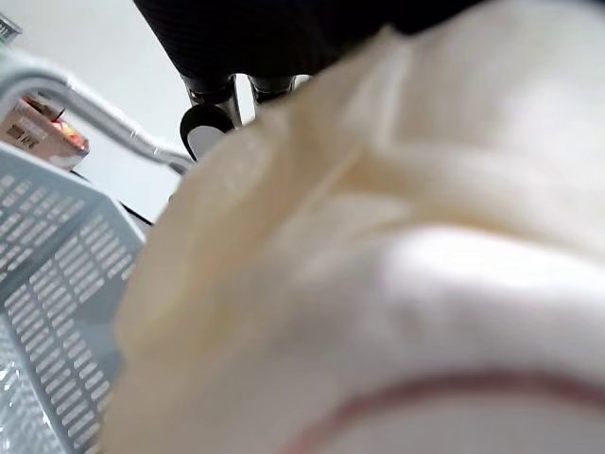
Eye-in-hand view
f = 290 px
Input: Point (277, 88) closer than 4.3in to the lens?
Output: no
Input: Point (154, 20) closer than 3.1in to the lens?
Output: no
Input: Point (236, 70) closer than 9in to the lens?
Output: yes
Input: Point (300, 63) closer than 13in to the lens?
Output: yes
